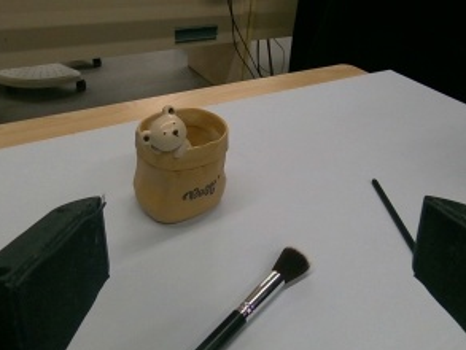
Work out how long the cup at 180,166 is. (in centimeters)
It's about 10.3 centimeters long.
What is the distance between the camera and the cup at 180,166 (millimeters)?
Roughly 273 millimeters.
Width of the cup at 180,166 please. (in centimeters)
roughly 7.3 centimeters
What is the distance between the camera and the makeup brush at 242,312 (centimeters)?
Looks like 24.0 centimeters.
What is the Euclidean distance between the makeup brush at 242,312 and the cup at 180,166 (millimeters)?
I'd say 119 millimeters.
